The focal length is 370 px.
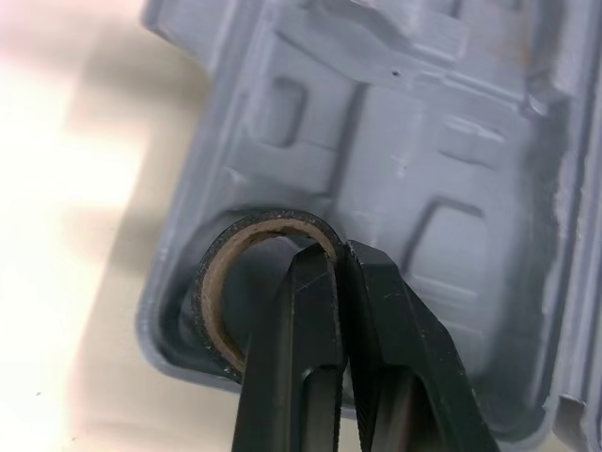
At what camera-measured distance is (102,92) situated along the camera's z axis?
4.70 inches

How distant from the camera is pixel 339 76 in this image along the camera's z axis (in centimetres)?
12.1

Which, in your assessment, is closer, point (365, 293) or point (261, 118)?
point (365, 293)

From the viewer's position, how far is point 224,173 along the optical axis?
0.356 feet

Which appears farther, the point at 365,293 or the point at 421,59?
the point at 421,59

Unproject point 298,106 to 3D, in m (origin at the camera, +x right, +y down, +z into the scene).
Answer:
(-0.001, -0.037, 0.118)

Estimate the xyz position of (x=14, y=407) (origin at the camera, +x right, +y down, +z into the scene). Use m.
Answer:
(-0.082, 0.053, 0.104)

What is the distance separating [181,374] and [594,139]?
0.146 m

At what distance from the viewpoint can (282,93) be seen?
118 millimetres

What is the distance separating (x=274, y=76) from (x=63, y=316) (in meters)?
0.098

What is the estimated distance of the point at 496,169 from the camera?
12.7cm

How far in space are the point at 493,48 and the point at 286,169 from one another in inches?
3.48

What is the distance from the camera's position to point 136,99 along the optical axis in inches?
4.72

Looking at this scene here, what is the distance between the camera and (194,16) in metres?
0.099

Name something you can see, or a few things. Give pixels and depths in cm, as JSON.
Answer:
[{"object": "tape roll", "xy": [212, 283], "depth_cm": 8.4}]

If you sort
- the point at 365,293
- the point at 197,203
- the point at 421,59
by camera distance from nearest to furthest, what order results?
the point at 365,293 → the point at 197,203 → the point at 421,59

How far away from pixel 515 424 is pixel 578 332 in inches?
1.34

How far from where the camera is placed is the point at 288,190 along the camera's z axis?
112mm
